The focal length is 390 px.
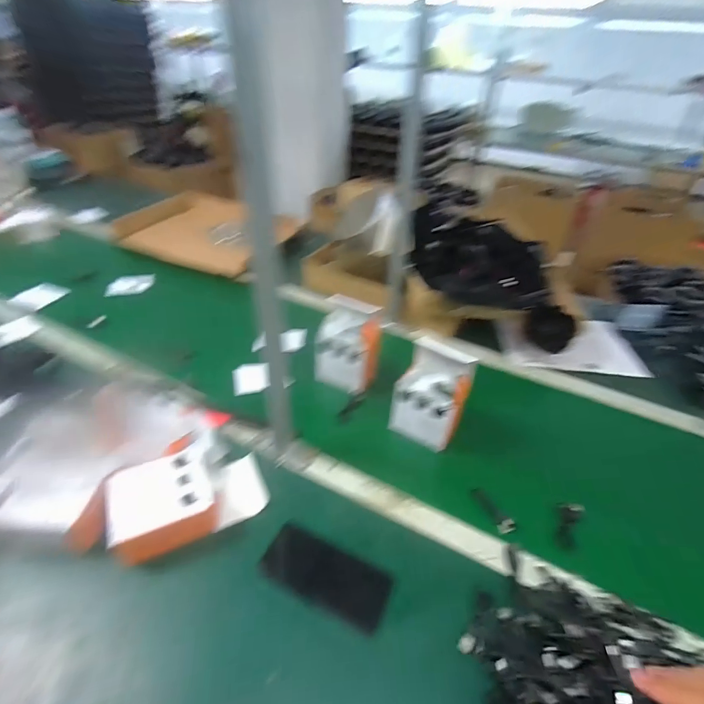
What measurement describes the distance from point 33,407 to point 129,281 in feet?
1.662

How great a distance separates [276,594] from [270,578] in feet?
0.064

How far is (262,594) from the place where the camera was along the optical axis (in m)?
0.461

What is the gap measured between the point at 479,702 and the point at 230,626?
274mm

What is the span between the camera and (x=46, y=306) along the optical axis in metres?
0.877

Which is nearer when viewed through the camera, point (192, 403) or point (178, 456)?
point (178, 456)

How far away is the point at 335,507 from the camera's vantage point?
21.67 inches

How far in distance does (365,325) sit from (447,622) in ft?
1.482

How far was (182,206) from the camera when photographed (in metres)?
1.298

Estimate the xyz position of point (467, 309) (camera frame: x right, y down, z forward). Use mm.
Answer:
(248, -92, 839)

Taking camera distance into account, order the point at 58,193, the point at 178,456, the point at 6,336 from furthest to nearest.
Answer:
the point at 58,193 > the point at 6,336 > the point at 178,456

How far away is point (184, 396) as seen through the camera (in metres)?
0.665

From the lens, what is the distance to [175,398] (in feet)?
2.121

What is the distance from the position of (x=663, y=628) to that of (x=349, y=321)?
1.959ft

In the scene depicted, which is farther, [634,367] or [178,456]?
[634,367]

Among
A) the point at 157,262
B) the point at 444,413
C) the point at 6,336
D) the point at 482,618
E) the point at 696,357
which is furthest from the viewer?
the point at 157,262

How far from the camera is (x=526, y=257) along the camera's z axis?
0.943 metres

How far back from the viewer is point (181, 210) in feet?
4.229

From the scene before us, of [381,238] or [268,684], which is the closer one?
[268,684]

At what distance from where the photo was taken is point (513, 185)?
7.812 feet

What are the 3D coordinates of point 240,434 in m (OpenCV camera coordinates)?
(-0.187, 0.138, 0.655)

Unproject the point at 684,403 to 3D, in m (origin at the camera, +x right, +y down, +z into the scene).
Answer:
(0.720, 0.112, 0.846)

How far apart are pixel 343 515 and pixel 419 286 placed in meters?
0.518
